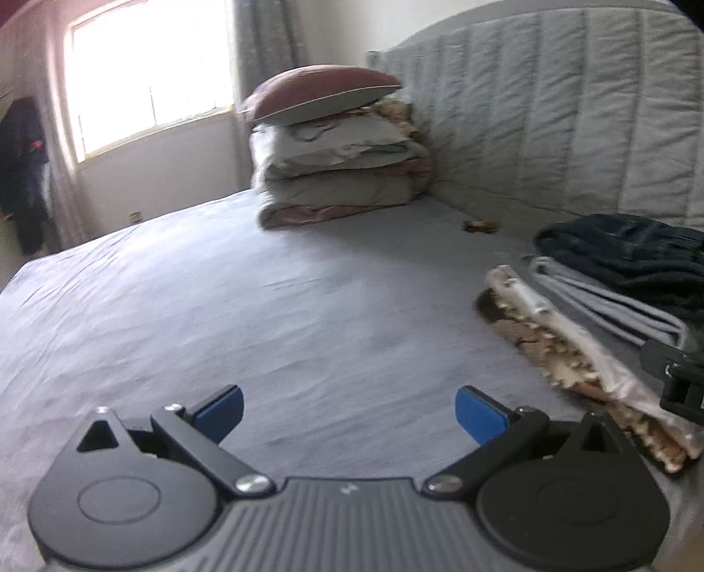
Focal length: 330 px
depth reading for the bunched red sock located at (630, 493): not found
padded headboard visible: YES
grey bed sheet pixel: (219, 308)
the point at (259, 410) depth value: 36.5 centimeters
Euclidean the point at (616, 413)–the point at (406, 342): 28.9 centimeters
